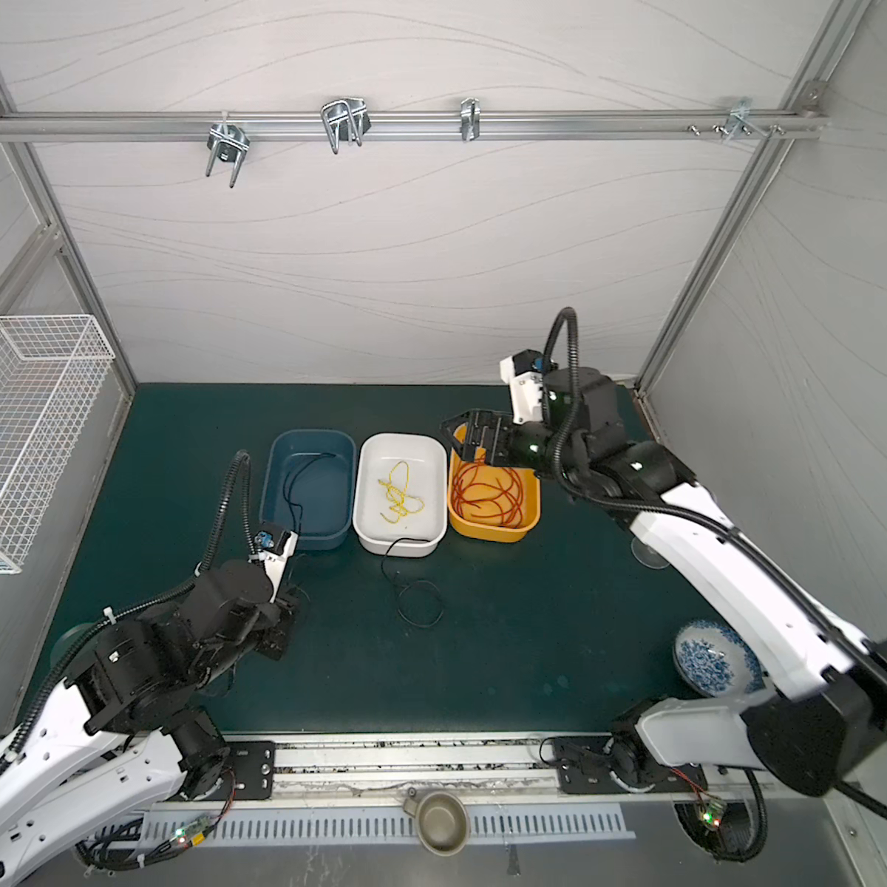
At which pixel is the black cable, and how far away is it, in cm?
(324, 453), 110.0 cm
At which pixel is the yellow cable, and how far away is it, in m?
(396, 487), 1.023 m
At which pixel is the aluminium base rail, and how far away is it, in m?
(520, 769), 0.761 m
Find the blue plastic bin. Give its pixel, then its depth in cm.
(326, 460), 109.8 cm
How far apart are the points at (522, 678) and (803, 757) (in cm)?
44.2
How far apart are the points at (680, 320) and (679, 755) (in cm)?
82.6
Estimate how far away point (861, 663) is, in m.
0.402
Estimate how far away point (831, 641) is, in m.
0.417
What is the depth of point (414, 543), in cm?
91.3
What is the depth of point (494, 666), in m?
0.846
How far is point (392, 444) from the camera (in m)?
1.050
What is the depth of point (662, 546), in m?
0.499
